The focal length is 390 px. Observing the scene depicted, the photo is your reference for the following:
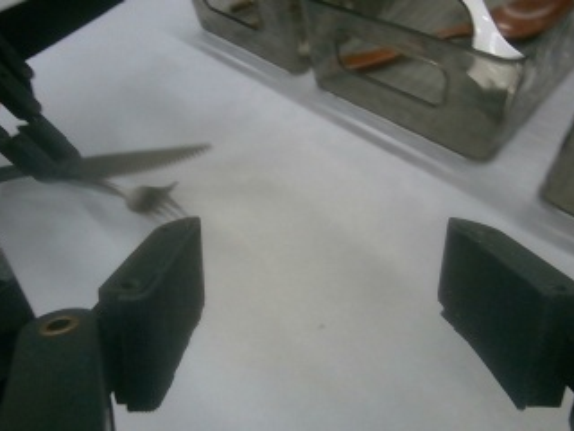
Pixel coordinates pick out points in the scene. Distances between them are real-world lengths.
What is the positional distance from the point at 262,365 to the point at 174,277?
145 mm

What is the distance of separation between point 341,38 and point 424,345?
0.194m

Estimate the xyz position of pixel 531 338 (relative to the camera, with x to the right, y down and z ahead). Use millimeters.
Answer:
(44, 22, 70)

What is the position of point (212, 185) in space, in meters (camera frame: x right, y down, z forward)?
(-0.054, -0.021, 0.283)

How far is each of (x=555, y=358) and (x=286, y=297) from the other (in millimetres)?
164

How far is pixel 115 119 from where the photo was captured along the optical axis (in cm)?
34.9

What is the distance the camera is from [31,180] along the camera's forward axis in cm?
32.7

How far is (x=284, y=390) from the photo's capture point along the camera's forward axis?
0.645 feet

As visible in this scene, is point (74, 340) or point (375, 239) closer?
point (74, 340)

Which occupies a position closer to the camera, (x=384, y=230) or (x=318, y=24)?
(x=384, y=230)

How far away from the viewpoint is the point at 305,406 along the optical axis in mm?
190

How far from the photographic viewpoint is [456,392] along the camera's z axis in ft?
0.593

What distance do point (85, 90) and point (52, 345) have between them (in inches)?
15.47

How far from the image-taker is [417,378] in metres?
0.187

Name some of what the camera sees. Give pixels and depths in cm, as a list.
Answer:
- knife [140, 162]: 27.8 cm

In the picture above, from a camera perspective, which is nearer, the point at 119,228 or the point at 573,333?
the point at 573,333

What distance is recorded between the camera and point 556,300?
0.217 ft

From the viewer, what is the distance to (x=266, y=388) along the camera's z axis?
199 mm
